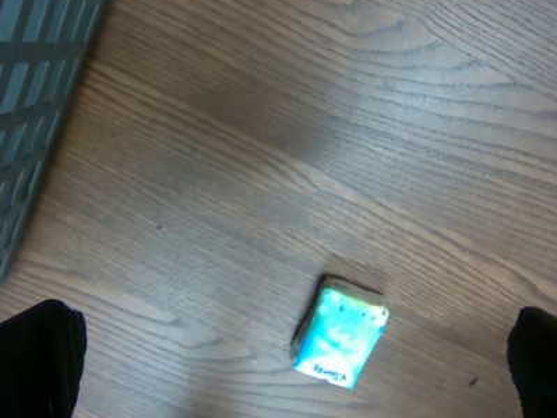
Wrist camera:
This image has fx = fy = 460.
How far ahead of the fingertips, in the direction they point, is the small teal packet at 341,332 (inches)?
The small teal packet at 341,332: 7.0 in.

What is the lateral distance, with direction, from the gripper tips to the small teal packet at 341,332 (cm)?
Just about 3.7 cm right.

